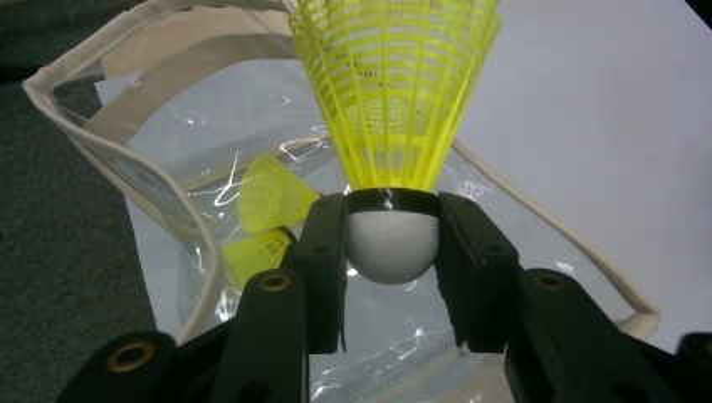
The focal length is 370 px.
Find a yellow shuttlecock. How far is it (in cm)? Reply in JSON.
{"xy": [276, 200], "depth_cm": 30.8}
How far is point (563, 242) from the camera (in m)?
0.378
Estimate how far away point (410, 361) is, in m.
0.311
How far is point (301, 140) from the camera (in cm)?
37.5
